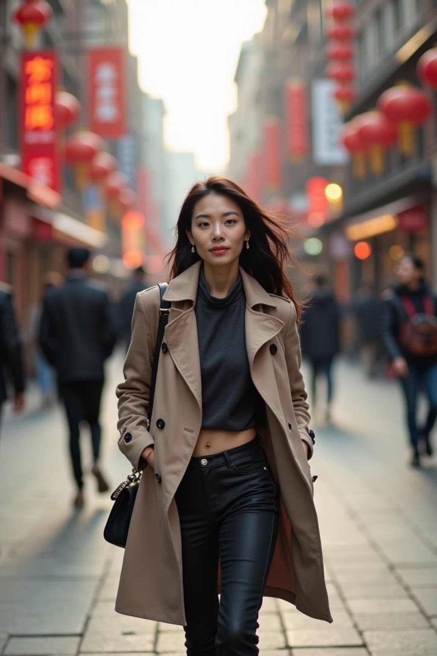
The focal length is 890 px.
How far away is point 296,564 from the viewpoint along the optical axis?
3.01 m

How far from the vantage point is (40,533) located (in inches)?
235

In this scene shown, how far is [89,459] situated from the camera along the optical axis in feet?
29.5

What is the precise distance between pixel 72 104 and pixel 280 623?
15.8m

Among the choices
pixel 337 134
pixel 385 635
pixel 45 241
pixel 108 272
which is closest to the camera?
pixel 385 635

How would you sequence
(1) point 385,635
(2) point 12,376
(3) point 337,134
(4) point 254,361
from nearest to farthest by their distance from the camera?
1. (4) point 254,361
2. (1) point 385,635
3. (2) point 12,376
4. (3) point 337,134

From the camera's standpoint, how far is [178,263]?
10.9ft

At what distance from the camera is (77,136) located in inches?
806

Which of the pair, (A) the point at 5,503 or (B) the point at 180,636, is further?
(A) the point at 5,503

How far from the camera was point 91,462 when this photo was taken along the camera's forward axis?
8102mm

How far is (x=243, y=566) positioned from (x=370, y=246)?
2281 centimetres

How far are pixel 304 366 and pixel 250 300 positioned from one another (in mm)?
21184

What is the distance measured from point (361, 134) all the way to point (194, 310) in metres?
14.9

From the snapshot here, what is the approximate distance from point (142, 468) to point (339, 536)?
3.12 m

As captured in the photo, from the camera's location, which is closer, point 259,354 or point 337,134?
point 259,354

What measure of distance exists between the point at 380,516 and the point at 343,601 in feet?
6.31

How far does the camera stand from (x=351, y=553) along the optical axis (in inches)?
213

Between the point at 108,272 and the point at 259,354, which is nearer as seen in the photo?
the point at 259,354

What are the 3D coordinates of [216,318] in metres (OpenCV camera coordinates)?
(-0.01, -0.03, 3.06)

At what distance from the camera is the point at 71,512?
661 centimetres

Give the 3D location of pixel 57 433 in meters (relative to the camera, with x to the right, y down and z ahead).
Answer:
(-1.98, 1.30, 10.98)

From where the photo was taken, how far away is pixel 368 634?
4051 mm

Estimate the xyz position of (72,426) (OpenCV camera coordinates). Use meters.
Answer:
(-1.13, 0.76, 6.91)
